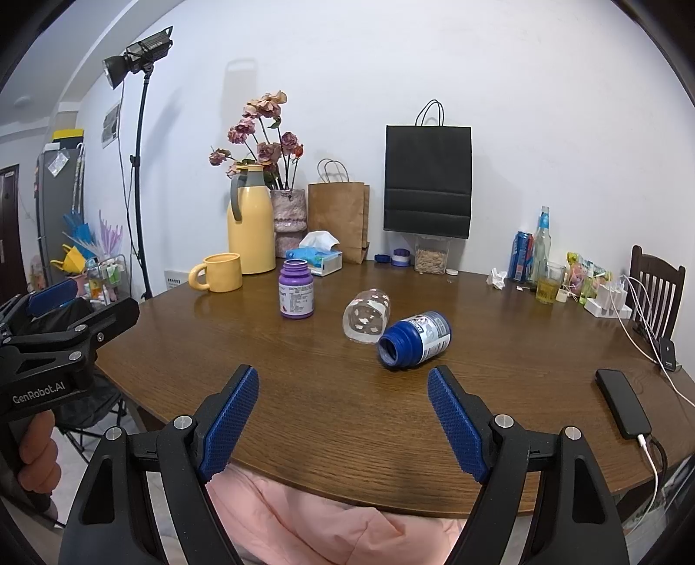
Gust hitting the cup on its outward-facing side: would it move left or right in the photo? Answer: left
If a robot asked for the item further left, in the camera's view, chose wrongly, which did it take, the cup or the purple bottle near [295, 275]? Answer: the cup
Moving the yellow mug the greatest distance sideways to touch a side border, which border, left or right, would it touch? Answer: right
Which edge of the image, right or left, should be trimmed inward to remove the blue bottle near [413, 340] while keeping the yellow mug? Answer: right
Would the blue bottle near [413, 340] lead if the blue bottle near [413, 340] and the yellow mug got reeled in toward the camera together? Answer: yes
